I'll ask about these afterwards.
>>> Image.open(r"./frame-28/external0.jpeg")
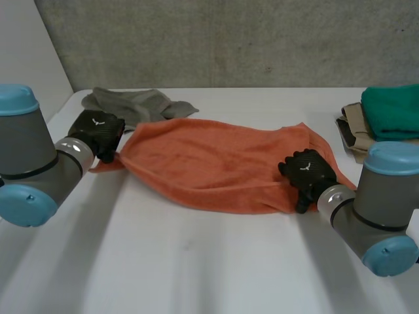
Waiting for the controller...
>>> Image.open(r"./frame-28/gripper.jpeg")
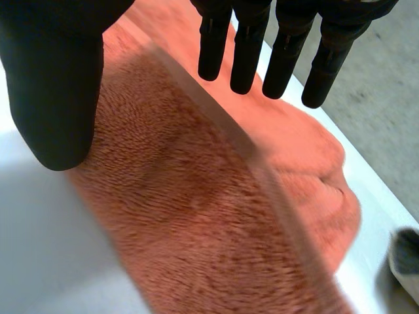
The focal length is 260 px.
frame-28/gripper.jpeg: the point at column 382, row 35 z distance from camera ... 511 millimeters
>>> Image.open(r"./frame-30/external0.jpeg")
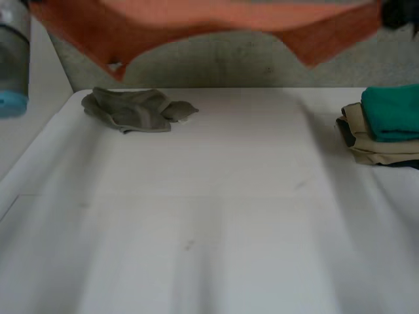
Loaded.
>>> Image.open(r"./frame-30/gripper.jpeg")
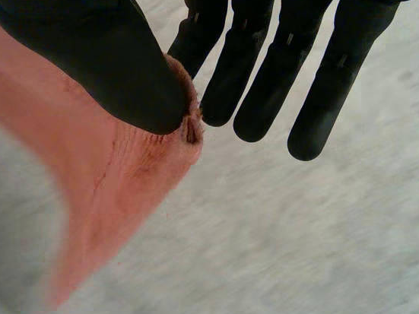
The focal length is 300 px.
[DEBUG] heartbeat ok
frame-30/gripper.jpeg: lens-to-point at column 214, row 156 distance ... 563 millimeters
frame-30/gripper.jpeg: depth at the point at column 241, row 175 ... 559 millimeters
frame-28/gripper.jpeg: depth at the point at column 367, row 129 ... 555 millimeters
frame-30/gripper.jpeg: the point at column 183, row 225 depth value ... 550 millimeters
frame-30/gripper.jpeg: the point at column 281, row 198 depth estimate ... 552 millimeters
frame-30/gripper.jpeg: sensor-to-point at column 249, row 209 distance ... 553 millimeters
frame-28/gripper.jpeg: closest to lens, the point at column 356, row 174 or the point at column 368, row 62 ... the point at column 356, row 174
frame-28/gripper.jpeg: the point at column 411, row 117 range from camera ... 508 millimeters
